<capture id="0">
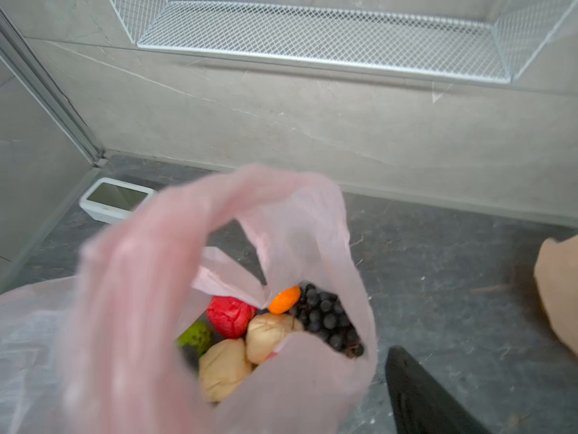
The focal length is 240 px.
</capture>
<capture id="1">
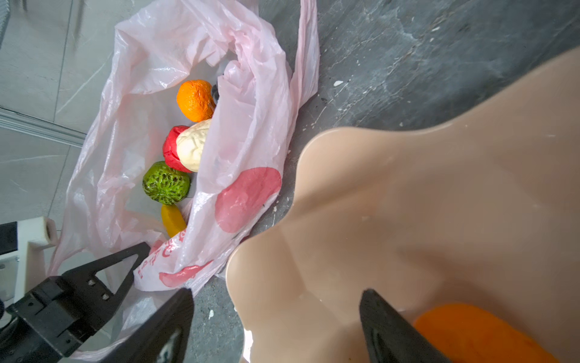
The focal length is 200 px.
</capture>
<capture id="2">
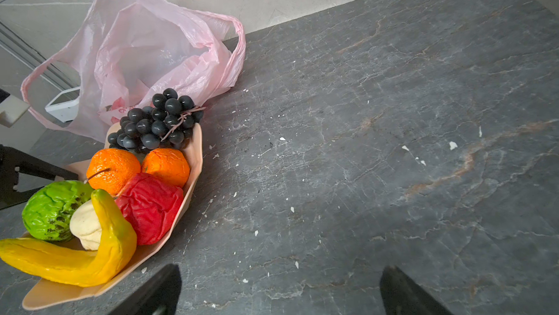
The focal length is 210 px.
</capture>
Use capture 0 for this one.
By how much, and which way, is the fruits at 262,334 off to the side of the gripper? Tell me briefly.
4.1 cm left.
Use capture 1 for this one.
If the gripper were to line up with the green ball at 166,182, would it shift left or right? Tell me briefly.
Easy: left.
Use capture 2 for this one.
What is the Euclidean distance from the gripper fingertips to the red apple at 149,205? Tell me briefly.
Something like 18.7 cm.
